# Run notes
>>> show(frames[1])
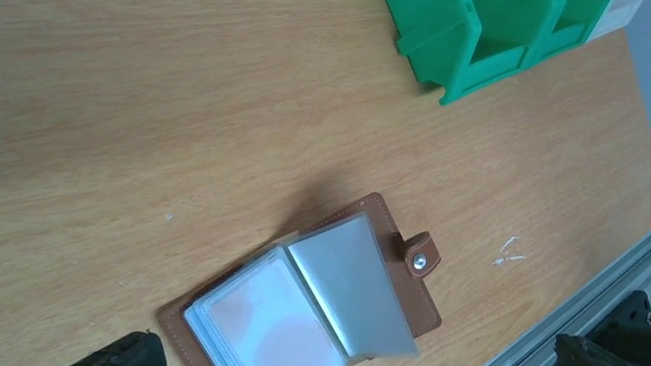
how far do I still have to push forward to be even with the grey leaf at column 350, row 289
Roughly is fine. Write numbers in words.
Sixteen centimetres
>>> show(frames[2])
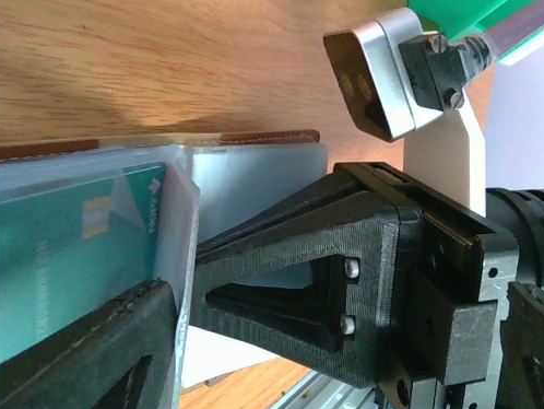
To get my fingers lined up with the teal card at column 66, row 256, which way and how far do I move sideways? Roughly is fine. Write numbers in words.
Left: seven centimetres
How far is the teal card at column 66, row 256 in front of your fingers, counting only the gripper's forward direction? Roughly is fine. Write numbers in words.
Two centimetres
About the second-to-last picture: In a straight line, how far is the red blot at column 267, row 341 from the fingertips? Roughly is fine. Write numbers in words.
Eighteen centimetres
